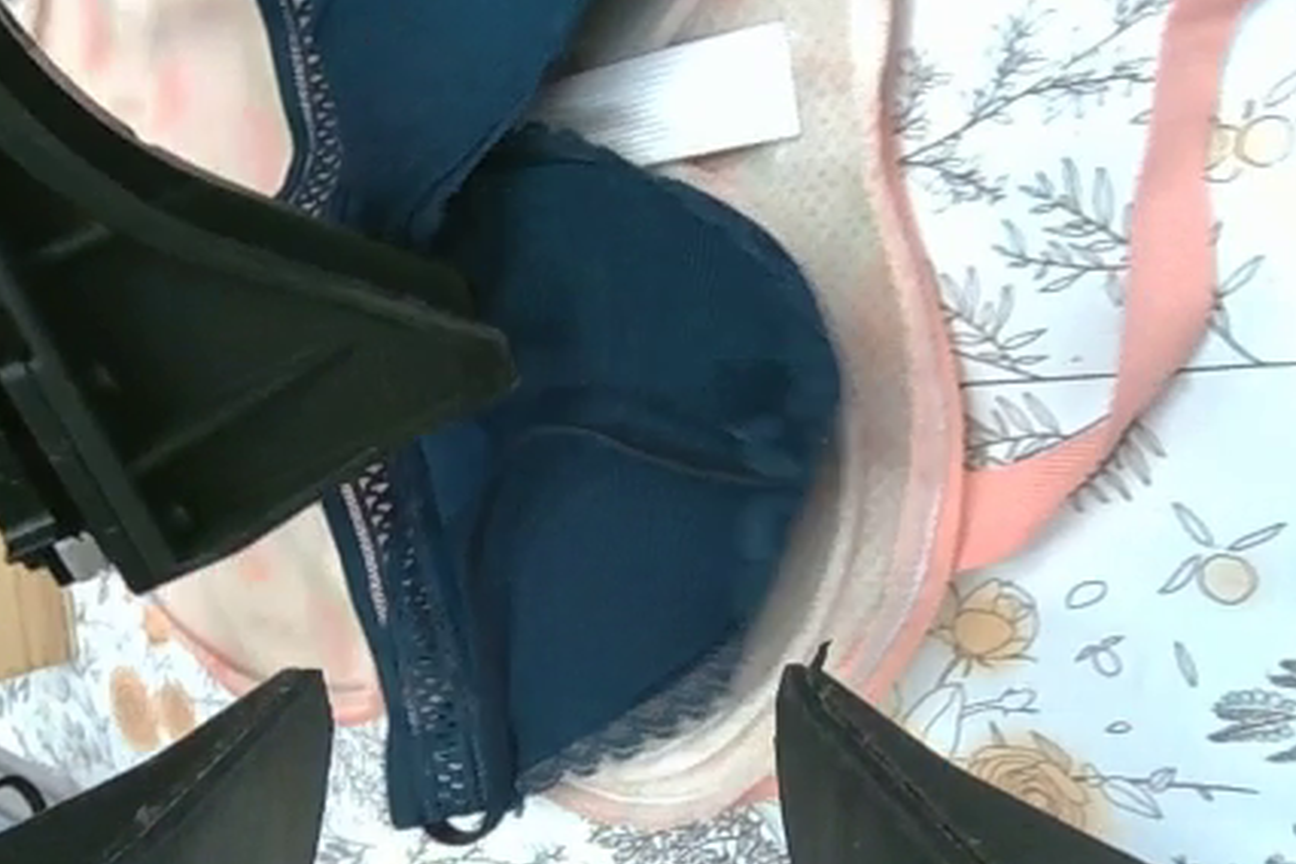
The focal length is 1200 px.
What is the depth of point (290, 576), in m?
0.42
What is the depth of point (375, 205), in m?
0.28
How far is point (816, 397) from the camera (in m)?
0.21
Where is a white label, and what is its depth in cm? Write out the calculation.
Pixel: (719, 92)
Opposite edges: (656, 53), (678, 160)
Size in pixels = √((678 - 656)² + (160 - 53)²) = 109 px
Actual size ≈ 2.3 cm
Distance from the camera = focal length · actual size / size in pixels = 1200 · 2.3 / 109 = 25.3 cm
